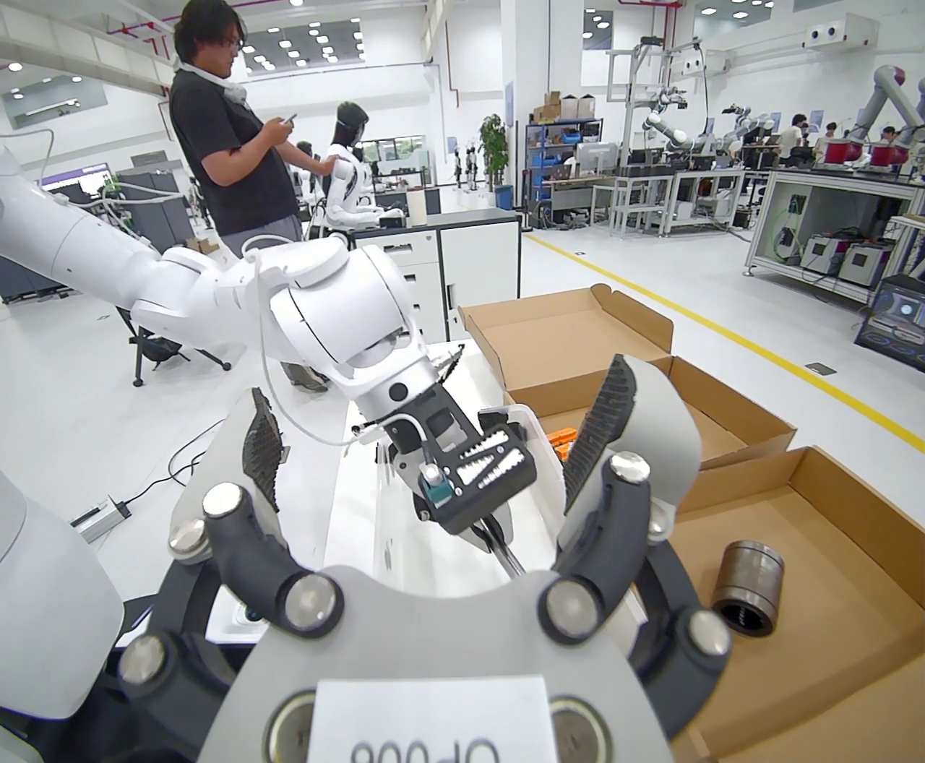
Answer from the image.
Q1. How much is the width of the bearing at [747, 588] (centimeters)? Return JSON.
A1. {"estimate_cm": 5.1}

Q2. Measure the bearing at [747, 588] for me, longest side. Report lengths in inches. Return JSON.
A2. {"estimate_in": 3.2}

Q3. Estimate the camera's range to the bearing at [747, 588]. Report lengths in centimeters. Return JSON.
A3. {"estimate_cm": 28.1}

